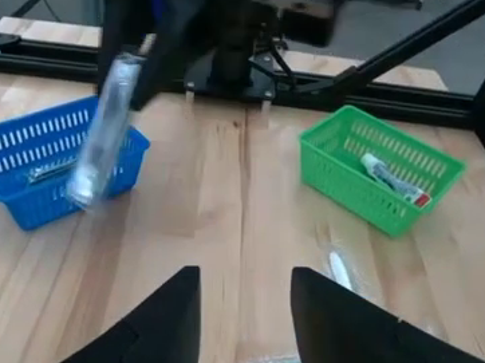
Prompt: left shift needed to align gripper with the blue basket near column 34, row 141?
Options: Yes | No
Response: Yes

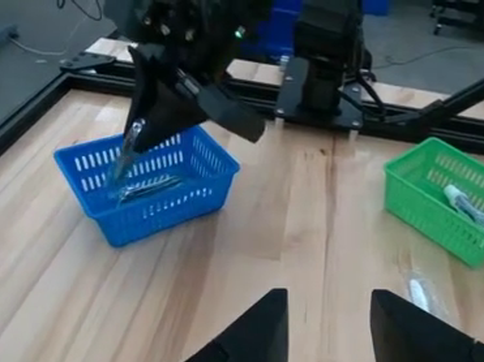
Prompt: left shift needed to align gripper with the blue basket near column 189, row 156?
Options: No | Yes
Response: Yes

